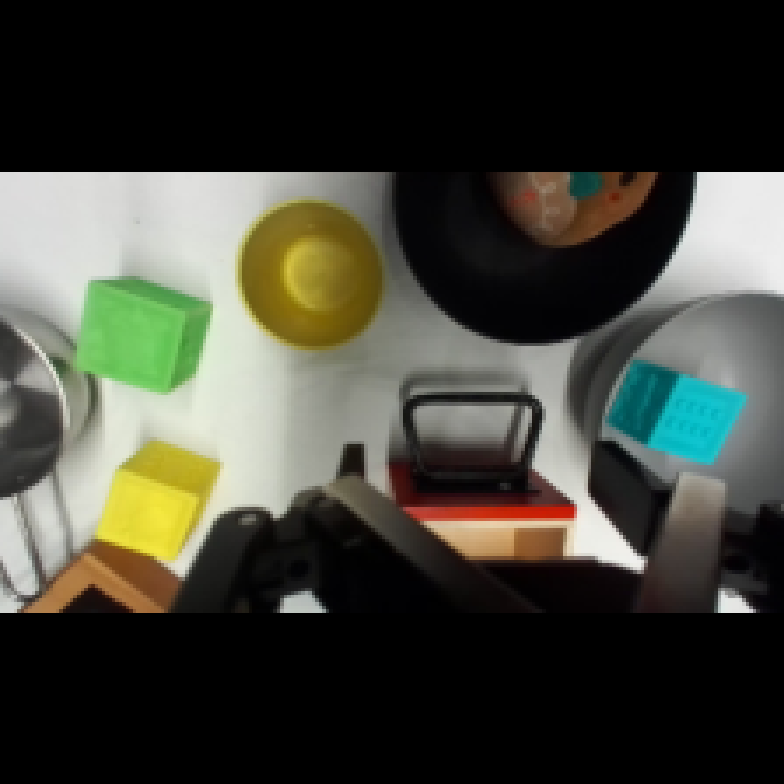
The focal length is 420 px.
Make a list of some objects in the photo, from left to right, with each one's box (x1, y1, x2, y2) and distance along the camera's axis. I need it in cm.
stainless steel pot: [0, 308, 91, 602]; 31.8 cm
brown wooden box: [24, 542, 182, 612]; 32.8 cm
green block: [77, 280, 214, 392]; 26.2 cm
yellow block: [94, 441, 220, 560]; 29.0 cm
yellow bowl: [238, 200, 385, 350]; 30.5 cm
black pan: [396, 172, 696, 343]; 31.0 cm
brown plush toy: [490, 172, 658, 248]; 26.3 cm
gray bowl: [584, 294, 784, 514]; 33.9 cm
cyan block: [609, 360, 746, 466]; 30.1 cm

